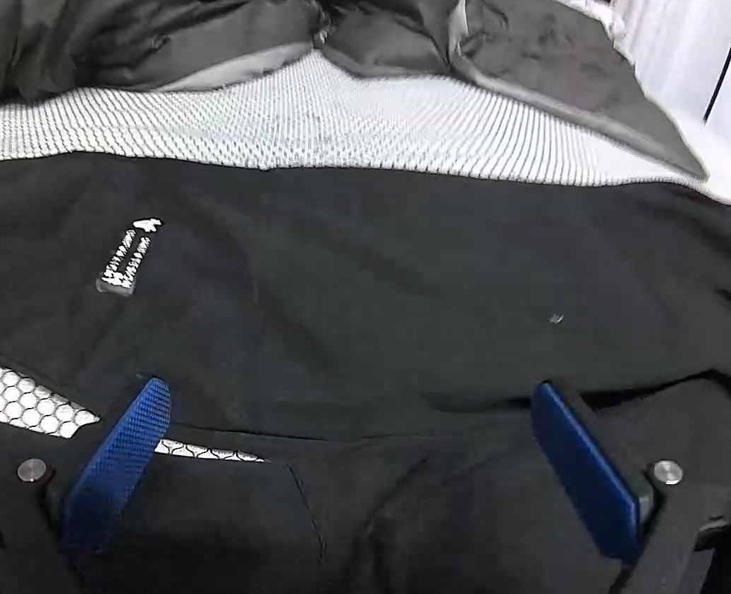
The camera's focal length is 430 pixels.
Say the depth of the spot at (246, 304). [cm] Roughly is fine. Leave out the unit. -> 23
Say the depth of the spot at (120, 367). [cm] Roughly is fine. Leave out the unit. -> 19
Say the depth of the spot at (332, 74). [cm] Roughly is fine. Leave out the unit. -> 57
